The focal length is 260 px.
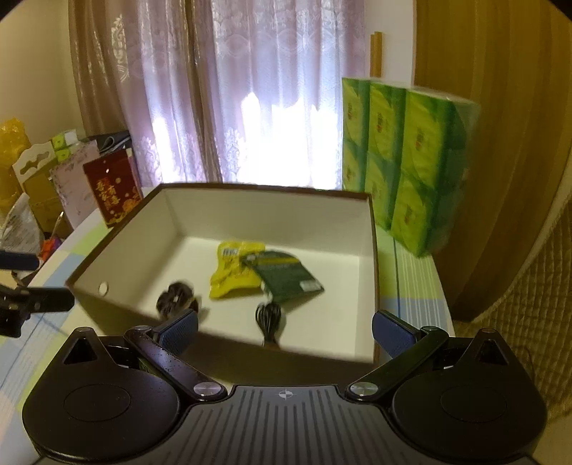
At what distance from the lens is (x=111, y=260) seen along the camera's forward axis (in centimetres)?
31.9

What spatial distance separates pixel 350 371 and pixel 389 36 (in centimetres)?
78.5

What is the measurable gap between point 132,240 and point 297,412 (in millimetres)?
396

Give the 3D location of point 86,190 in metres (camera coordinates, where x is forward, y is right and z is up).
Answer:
(1.068, -1.012, 0.292)

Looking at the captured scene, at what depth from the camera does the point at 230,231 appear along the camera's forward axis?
454mm

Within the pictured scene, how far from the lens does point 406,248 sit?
439 mm

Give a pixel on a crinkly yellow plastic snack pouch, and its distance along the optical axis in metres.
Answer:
(234,274), 0.384 metres

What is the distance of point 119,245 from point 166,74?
4.271ft

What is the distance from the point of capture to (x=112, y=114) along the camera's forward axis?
136.6 cm

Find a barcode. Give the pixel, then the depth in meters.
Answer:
[310, 285], 0.373 meters

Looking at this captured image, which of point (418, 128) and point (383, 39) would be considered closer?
point (418, 128)

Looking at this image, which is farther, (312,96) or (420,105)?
(312,96)

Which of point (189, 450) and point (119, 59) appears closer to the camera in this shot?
point (189, 450)

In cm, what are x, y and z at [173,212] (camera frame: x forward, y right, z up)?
(45.4, -20.2, 6.4)

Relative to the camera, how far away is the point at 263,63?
3.646ft

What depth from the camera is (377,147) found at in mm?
419

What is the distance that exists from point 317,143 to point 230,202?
1.063 m

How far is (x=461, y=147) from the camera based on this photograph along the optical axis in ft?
0.970

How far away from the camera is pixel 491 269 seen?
642mm
